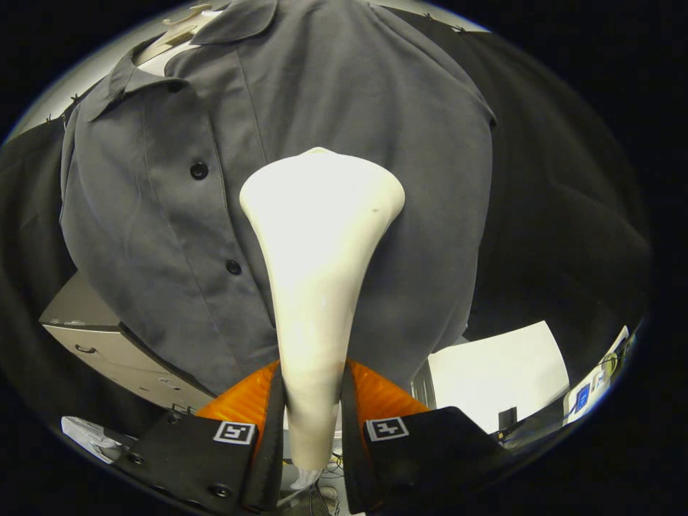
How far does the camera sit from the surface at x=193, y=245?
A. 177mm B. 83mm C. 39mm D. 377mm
A
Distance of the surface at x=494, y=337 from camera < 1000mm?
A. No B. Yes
B
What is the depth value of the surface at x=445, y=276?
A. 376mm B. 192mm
B
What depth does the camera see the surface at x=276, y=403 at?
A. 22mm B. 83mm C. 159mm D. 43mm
B
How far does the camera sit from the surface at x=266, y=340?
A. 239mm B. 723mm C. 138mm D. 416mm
A
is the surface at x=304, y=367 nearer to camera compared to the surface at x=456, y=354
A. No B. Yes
B
